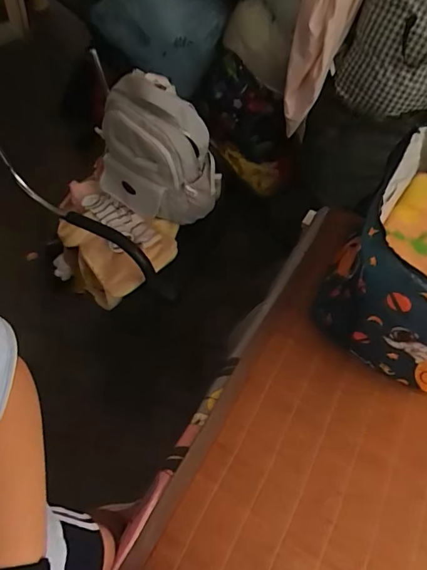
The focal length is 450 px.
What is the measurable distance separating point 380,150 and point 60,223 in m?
1.099

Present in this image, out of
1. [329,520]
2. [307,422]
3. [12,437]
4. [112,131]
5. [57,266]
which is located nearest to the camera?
[12,437]

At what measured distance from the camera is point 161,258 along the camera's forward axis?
124.6 centimetres

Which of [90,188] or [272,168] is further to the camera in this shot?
[272,168]

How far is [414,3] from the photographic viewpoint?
3.821 ft

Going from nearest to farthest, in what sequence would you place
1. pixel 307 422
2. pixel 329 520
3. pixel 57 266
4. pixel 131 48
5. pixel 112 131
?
pixel 329 520
pixel 307 422
pixel 112 131
pixel 57 266
pixel 131 48

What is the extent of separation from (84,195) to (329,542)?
3.519ft

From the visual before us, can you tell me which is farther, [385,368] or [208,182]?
[208,182]

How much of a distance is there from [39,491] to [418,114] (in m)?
1.469

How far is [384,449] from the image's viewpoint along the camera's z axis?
0.892 m

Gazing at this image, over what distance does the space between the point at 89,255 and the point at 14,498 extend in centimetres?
94.9

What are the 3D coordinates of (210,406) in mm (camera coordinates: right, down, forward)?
(-6, 253, 931)

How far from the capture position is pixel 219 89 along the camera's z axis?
1.790 meters

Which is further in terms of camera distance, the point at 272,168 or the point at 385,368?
the point at 272,168

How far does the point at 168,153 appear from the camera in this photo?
1155 mm

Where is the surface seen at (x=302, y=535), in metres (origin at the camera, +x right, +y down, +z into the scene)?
(0.157, 0.445, 0.795)

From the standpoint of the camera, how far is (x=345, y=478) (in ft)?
2.808

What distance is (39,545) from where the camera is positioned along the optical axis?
0.377m

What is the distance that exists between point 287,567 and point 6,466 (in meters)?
0.590

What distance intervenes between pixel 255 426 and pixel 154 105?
0.792 meters

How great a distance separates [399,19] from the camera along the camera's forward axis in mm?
1238

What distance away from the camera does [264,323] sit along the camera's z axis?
3.636ft

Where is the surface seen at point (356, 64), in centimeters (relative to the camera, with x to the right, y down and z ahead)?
(44.0, -67.7, 137.9)
